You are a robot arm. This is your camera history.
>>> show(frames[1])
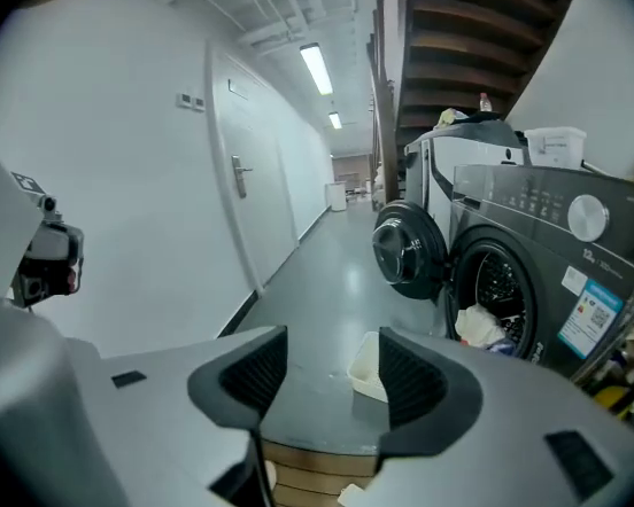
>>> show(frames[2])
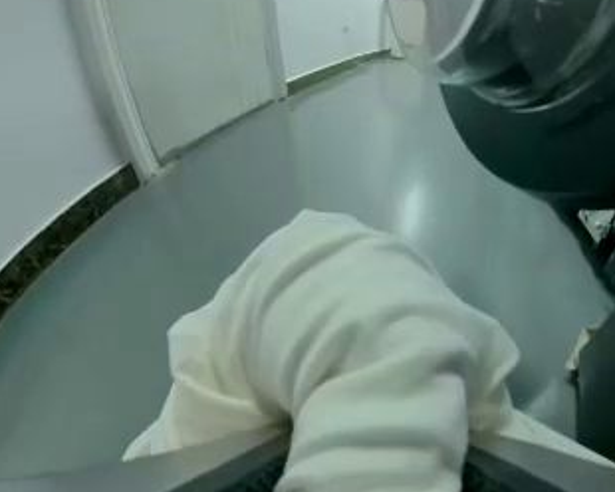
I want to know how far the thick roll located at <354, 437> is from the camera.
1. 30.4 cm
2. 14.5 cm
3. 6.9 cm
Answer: 3.
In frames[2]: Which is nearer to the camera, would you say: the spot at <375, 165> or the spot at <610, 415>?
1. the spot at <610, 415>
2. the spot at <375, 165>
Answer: 1.
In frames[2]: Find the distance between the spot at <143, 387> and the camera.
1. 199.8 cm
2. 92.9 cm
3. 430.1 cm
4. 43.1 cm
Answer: 4.
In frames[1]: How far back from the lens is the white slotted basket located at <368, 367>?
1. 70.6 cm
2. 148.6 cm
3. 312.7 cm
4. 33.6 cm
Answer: 1.
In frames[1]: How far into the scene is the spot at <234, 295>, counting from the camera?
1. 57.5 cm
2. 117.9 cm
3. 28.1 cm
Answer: 2.
